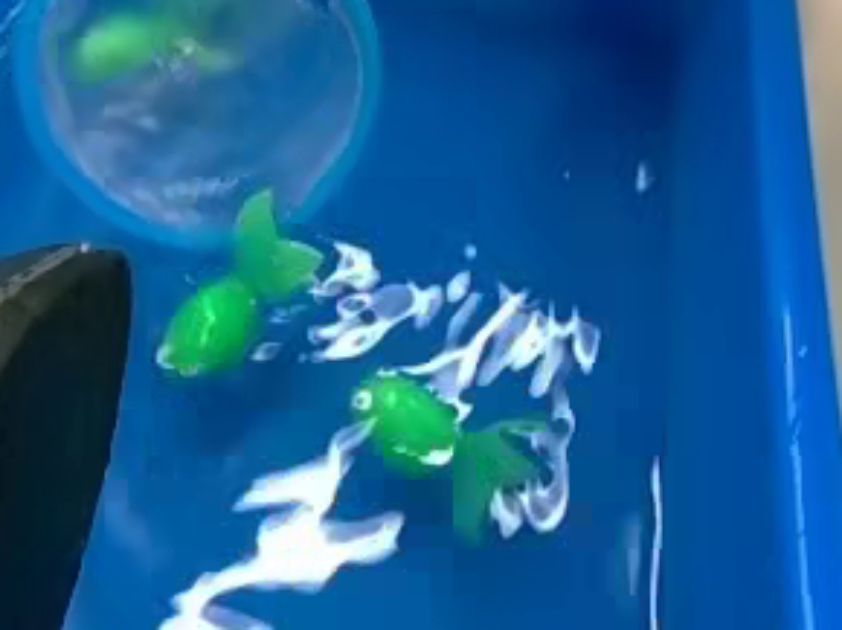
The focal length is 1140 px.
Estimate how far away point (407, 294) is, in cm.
23.7
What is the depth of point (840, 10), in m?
0.367
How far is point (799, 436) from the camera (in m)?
0.154
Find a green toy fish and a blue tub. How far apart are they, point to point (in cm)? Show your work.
Green toy fish: pixel (207, 338), depth: about 21.3 cm
Blue tub: pixel (660, 120), depth: about 28.5 cm
Offset in the image plane: about 10.8 cm
Depth offset = 28.5 - 21.3 = 7.2 cm
Total distance = sqrt(offset in the image plane^2 + depth offset^2) = sqrt(10.8^2 + 7.2^2) = 13.0 cm
